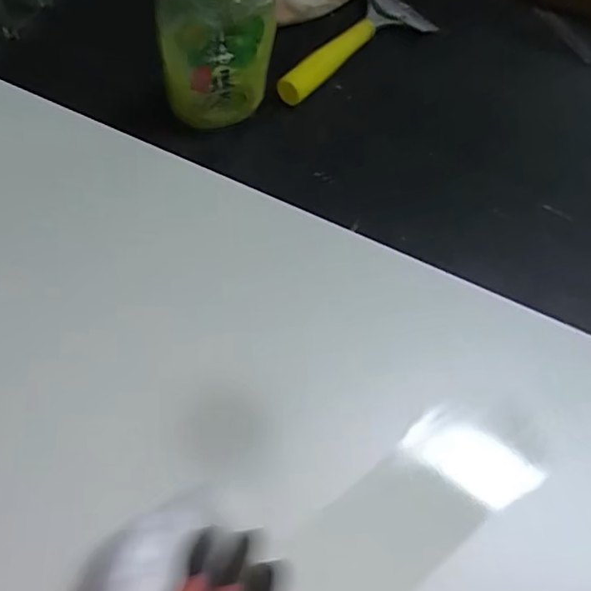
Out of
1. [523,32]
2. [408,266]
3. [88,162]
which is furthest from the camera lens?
[523,32]

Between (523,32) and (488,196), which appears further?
(523,32)

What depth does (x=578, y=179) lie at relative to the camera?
0.56m

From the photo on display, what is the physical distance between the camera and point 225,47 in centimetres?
45.7

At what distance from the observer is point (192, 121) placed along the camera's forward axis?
0.51 meters

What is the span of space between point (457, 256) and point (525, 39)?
0.29 meters

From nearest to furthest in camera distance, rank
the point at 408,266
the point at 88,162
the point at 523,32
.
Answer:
1. the point at 408,266
2. the point at 88,162
3. the point at 523,32

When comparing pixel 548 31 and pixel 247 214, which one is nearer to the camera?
pixel 247 214

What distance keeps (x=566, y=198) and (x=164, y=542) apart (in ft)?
1.57

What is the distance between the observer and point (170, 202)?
0.51 meters

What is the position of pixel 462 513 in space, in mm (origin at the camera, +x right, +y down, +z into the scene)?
(114, 151, 378)

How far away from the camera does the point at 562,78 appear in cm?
61.1

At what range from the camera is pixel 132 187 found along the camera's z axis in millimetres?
509

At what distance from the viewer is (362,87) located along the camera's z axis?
1.884ft

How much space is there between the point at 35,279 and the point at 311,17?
1.397ft

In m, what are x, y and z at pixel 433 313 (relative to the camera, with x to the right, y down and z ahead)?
(0.113, 0.016, 0.458)

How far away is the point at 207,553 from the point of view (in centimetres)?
32.8

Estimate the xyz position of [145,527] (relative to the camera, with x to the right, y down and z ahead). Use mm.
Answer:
(-96, 148, 328)

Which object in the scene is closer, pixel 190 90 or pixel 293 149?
pixel 190 90

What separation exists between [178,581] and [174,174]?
1.131 ft

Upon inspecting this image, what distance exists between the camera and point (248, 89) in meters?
0.49

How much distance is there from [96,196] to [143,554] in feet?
1.15

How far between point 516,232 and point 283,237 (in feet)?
0.73
